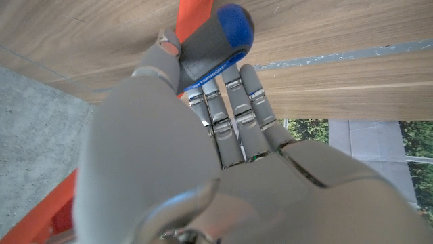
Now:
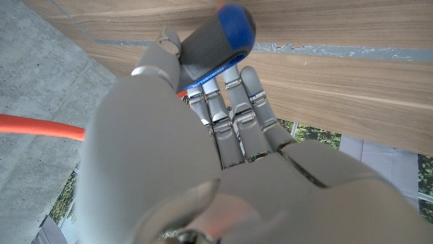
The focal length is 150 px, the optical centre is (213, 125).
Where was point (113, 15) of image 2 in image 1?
[105, 71]
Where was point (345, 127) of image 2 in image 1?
[328, 113]
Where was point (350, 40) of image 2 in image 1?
[302, 53]
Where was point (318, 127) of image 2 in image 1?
[306, 118]
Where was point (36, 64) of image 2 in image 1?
[45, 124]
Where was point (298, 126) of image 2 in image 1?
[289, 121]
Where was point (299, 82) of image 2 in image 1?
[275, 88]
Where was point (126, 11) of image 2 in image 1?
[116, 66]
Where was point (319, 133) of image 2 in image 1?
[308, 123]
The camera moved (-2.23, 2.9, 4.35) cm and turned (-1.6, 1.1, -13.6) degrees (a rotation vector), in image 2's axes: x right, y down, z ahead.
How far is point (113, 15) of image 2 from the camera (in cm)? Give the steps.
Same point in image 1: (105, 71)
Lens distortion: small, but non-square pixels can throw off triangulation
Depth by eye ≈ 38.4 cm
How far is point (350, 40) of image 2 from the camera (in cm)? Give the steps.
Same point in image 1: (302, 53)
Lens distortion: small, but non-square pixels can throw off triangulation
Depth by eye ≈ 20.7 cm
